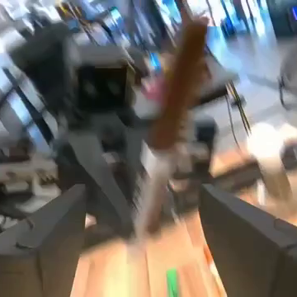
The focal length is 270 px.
Q1. Hey, is the marker at (175, 99) within 30mm of your fingertips right now? Answer yes or no.
A1. no

